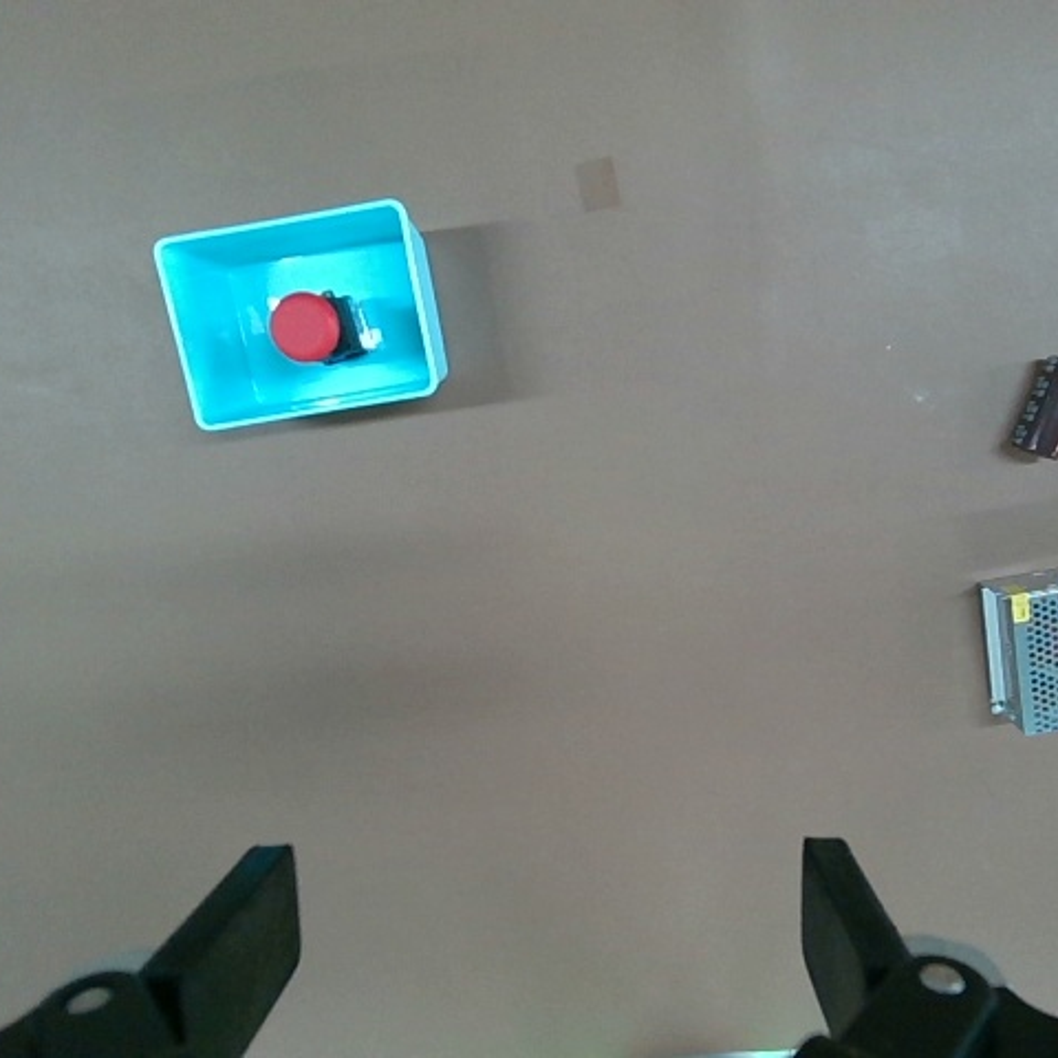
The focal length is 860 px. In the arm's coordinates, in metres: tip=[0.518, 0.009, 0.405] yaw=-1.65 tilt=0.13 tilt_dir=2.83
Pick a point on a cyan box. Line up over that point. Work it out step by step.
Cyan box: pixel (428, 329)
Going straight down, the gripper lands at: (611, 499)
Offset right in the image ~ -0.100 m
Offset up in the image ~ 0.110 m
Image right, in the arm's axes = (cos(yaw), sin(yaw)) = (cos(-1.65), sin(-1.65)) = (-0.079, -0.997)
Image up, in the arm's axes = (-sin(yaw), cos(yaw)) = (0.997, -0.079)
Move = offset right * image right + offset up * image up = -0.100 * (-0.079, -0.997) + 0.110 * (0.997, -0.079) = (0.118, 0.091) m
Target = tip + move = (0.518, 0.009) + (0.118, 0.091) = (0.636, 0.100) m
Length of the move = sqrt(0.118**2 + 0.091**2) = 0.149 m
Already lined up (within 0.02 m)? 0.149 >= 0.02, so no
